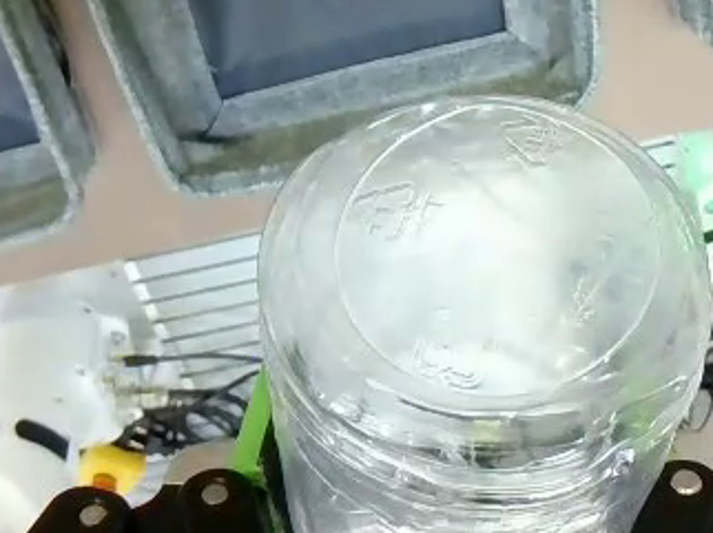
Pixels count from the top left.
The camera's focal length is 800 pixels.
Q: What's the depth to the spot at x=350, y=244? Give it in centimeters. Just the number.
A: 10.7
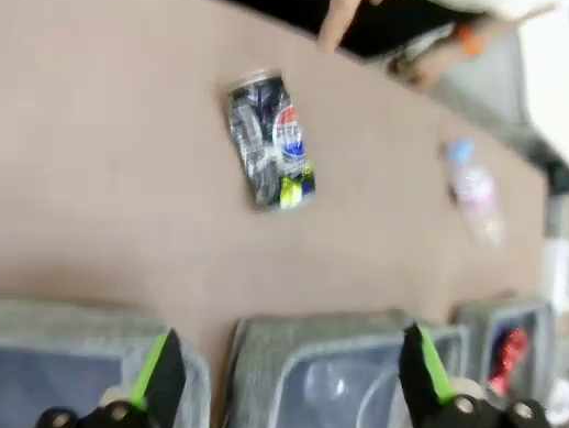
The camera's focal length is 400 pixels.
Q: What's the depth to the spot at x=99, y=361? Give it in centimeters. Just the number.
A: 27.4
